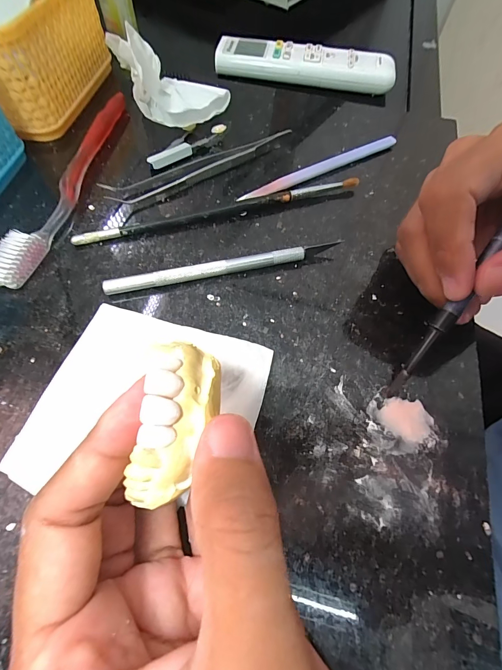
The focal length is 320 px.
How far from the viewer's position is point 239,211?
0.685 feet

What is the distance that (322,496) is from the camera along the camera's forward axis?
13.7cm

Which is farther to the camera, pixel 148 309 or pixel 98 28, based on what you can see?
pixel 98 28

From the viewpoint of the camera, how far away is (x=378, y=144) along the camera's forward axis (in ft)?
0.808

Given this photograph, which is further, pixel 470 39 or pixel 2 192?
pixel 470 39

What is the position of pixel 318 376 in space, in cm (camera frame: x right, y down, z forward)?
(3.4, 2.1, 16.1)

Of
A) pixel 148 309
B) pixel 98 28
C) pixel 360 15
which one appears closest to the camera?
pixel 148 309

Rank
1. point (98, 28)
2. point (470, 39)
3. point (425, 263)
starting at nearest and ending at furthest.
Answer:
point (425, 263) → point (98, 28) → point (470, 39)

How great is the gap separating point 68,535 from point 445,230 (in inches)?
6.58

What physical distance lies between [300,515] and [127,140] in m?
0.275

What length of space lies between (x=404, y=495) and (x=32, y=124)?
322 mm

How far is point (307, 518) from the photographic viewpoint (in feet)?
0.434

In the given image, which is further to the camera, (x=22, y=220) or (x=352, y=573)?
(x=22, y=220)

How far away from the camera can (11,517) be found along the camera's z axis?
5.04 inches

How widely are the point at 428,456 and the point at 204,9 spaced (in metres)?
0.568

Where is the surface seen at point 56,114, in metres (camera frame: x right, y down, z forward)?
(-0.140, -0.158, 0.230)

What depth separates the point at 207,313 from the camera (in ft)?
0.577

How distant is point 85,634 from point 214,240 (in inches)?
7.12

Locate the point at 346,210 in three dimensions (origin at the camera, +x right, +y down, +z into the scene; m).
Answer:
(0.065, -0.085, 0.218)

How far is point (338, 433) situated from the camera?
0.488 ft

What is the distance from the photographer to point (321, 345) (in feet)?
0.555

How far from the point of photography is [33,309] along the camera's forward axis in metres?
0.173

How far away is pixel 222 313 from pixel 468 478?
0.457ft
